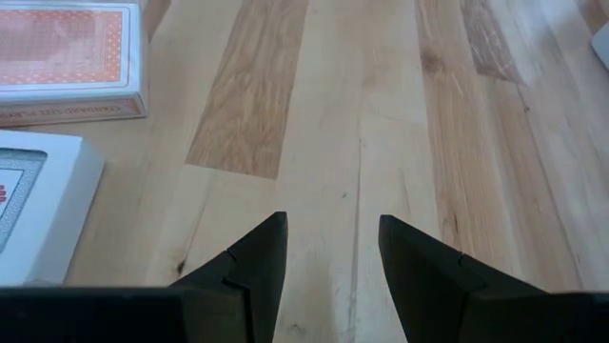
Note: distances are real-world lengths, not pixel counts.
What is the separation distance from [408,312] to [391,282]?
0.01m

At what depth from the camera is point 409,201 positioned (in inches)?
6.51

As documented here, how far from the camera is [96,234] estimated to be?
0.13 metres

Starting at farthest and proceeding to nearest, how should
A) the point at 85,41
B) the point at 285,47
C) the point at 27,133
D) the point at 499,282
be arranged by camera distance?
1. the point at 285,47
2. the point at 85,41
3. the point at 27,133
4. the point at 499,282

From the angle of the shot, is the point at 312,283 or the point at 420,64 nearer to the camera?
the point at 312,283

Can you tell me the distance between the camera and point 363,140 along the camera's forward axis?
0.18 meters

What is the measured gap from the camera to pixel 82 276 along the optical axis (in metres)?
0.12

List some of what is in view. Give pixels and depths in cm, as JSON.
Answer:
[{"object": "orange card box", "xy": [67, 57], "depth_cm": 14.9}]

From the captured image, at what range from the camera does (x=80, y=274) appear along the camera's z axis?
122mm

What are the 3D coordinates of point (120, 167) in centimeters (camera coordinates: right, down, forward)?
(-8.8, -0.3, 14.6)

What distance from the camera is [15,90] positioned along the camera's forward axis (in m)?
0.14

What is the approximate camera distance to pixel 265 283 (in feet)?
0.24

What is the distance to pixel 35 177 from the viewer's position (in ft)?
0.39

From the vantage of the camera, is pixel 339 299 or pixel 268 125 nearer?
pixel 339 299

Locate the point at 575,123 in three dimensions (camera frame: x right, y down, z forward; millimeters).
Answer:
(194, -36, 221)

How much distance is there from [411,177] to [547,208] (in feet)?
0.28

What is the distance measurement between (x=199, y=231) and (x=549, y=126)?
238 mm

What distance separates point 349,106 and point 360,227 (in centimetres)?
7.7
